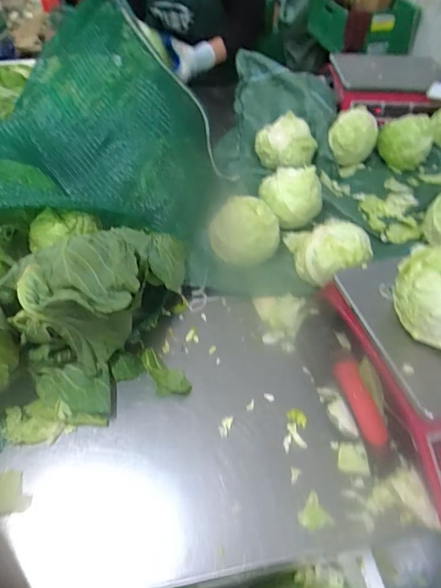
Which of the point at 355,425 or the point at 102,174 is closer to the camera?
the point at 355,425

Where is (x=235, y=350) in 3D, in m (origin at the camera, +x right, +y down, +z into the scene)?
(0.022, 0.084, 0.568)

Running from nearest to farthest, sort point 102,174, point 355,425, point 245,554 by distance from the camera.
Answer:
1. point 245,554
2. point 355,425
3. point 102,174

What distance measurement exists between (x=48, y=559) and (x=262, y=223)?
0.518 m

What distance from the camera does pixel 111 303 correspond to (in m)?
0.477

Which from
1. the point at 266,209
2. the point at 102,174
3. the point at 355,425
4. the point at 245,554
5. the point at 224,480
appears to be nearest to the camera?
the point at 245,554

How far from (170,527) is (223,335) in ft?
0.869

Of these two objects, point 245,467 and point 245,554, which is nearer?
point 245,554

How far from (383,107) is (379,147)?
0.700 feet

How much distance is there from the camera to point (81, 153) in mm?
705

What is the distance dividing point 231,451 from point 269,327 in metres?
0.203

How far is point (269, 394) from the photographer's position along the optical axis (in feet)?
1.701

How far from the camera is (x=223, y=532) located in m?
0.409

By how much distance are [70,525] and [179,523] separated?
0.120m

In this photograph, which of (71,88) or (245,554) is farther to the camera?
(71,88)

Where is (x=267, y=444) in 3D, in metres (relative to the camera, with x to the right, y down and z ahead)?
(0.058, 0.186, 0.471)

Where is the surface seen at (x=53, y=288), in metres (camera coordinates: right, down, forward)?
(-0.201, -0.006, 0.466)

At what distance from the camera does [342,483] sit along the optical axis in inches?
17.42

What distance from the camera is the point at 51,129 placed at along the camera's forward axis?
0.710 m

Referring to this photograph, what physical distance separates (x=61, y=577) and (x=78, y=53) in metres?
0.799

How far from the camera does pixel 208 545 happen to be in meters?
0.402

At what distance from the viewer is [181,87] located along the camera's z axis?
0.751 meters

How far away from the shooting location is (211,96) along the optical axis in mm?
1299
